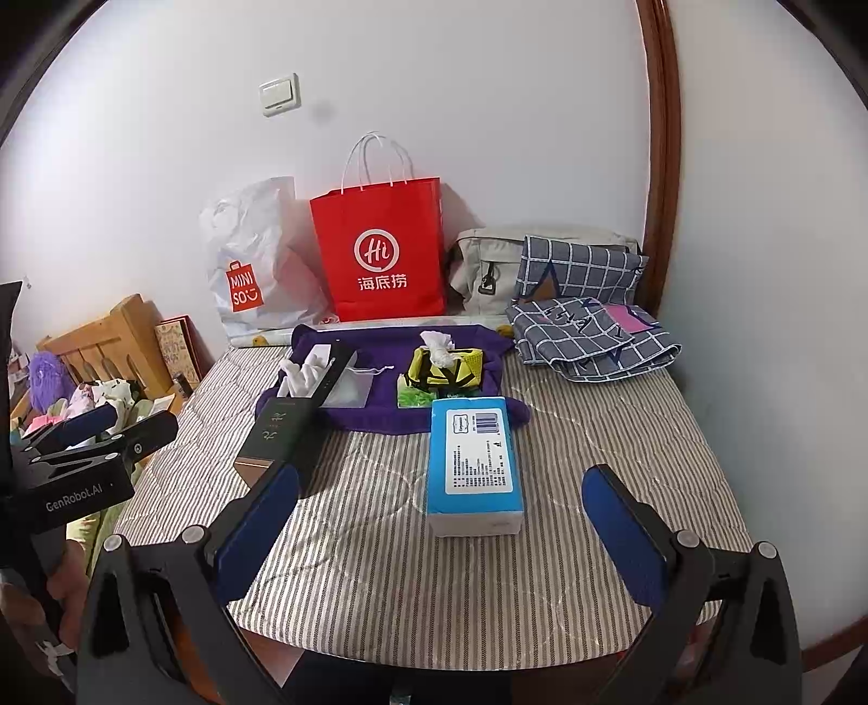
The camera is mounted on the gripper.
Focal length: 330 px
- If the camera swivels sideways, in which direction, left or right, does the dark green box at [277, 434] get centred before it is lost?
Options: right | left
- left
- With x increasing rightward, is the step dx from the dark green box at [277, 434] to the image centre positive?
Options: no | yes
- yes
